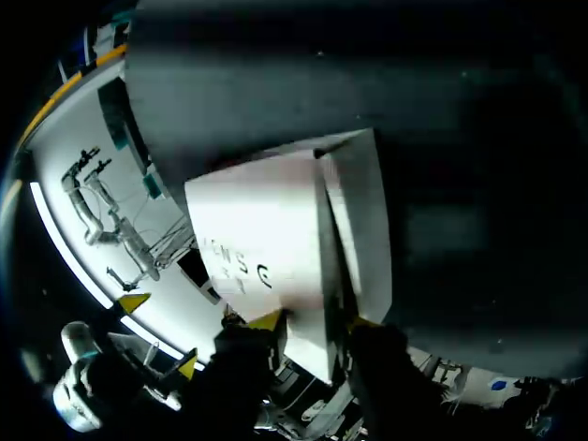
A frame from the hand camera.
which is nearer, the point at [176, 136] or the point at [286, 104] The point at [286, 104].
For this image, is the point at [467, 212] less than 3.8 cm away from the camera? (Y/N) N.
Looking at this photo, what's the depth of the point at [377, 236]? Around 9.0 cm.
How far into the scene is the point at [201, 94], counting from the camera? Around 14.4 cm.
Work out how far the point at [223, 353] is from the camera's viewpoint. Around 6.3 cm.
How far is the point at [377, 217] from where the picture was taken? Around 8.8 cm.
